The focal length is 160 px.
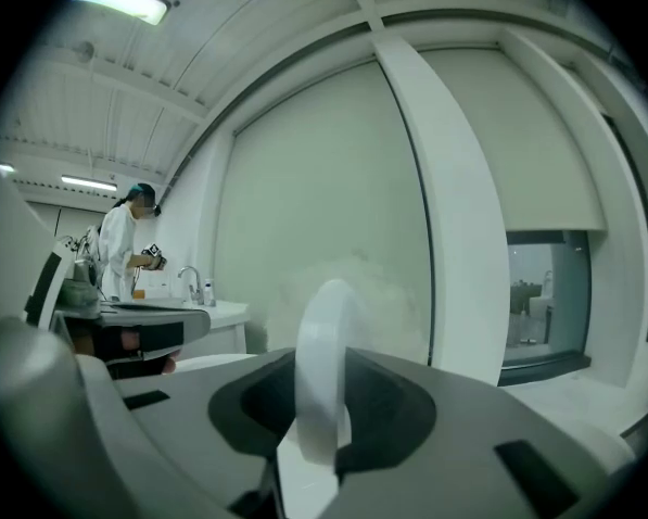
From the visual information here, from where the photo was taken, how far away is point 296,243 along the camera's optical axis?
2.896ft

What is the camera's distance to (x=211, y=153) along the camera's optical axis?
1.301m

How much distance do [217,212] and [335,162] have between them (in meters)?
1.145

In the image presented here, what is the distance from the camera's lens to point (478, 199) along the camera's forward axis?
0.385 m

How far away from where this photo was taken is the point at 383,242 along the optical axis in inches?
26.75

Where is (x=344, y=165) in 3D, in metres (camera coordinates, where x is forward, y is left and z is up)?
(0.804, -0.106, 0.500)

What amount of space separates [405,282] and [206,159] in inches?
79.64

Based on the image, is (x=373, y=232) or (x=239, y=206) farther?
(x=239, y=206)

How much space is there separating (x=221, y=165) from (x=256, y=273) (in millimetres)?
1220

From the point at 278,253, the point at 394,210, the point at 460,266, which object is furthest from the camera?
the point at 278,253

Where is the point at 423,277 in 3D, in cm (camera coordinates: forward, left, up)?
(59.0, -39.9, -7.0)

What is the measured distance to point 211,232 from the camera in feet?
4.179

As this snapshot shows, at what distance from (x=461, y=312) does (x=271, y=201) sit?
111.4 cm

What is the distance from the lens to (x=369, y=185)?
2.401 ft

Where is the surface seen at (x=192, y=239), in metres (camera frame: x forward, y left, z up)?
(1.217, 1.141, 0.182)

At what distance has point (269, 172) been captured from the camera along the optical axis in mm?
1066

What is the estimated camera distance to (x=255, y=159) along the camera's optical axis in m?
1.177

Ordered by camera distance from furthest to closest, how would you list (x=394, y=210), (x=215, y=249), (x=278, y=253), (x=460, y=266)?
(x=215, y=249) > (x=278, y=253) > (x=394, y=210) > (x=460, y=266)

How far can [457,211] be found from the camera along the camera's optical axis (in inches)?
16.55

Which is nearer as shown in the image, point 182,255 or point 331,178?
point 331,178

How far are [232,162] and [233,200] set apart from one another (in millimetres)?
490

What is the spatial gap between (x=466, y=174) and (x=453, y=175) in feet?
0.152
